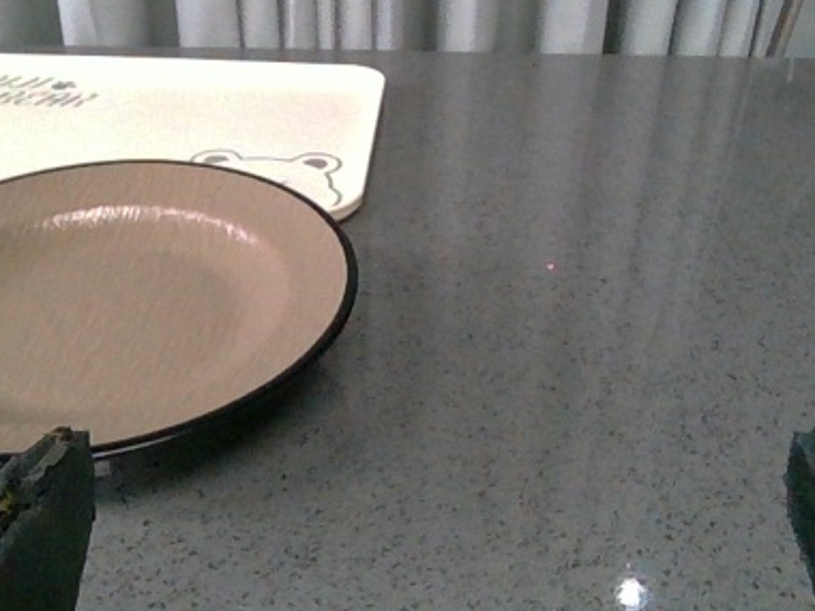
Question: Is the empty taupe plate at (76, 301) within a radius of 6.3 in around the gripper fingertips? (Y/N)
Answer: N

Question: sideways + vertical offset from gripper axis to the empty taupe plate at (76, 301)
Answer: left: 5.3 in, down: 5.5 in

